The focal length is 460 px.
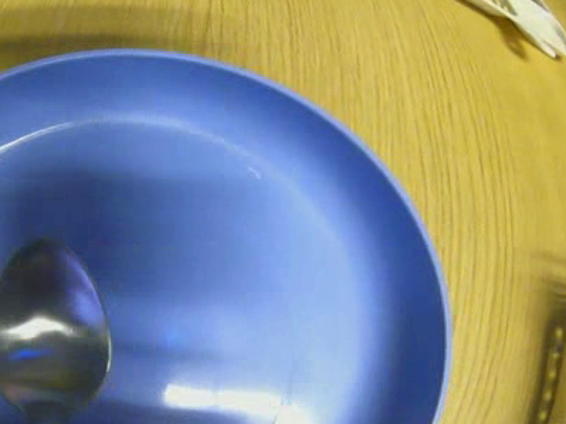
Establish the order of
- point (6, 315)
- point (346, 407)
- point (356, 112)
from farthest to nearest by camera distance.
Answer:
point (356, 112)
point (346, 407)
point (6, 315)

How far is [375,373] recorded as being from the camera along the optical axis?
15.4 cm

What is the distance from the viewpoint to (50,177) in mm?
143

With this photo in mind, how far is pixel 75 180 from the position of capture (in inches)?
5.76

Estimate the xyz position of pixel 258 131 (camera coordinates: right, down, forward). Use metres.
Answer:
(-0.007, -0.032, 0.164)

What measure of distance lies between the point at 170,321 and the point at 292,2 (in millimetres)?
188

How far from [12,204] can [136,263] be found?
0.048 m

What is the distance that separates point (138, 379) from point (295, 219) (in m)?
0.082

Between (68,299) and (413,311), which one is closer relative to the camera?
(68,299)

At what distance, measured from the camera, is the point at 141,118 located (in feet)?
0.515

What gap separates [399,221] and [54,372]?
4.87 inches

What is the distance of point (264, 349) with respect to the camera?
14.9cm

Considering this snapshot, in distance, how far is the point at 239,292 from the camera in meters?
0.153

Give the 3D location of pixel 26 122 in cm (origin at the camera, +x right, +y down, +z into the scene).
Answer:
(-8.3, -3.8, 14.0)

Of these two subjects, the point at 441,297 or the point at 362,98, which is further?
the point at 362,98

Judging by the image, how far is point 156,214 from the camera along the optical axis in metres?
0.152

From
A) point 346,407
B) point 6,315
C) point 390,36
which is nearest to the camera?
point 6,315

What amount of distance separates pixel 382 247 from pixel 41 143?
12.4 cm

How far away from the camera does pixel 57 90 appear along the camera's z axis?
139 mm

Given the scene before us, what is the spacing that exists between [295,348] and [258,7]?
0.175 meters

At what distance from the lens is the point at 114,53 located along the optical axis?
0.453 ft

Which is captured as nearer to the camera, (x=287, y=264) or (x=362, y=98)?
(x=287, y=264)

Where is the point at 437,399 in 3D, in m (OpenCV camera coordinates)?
(0.058, 0.063, 0.140)
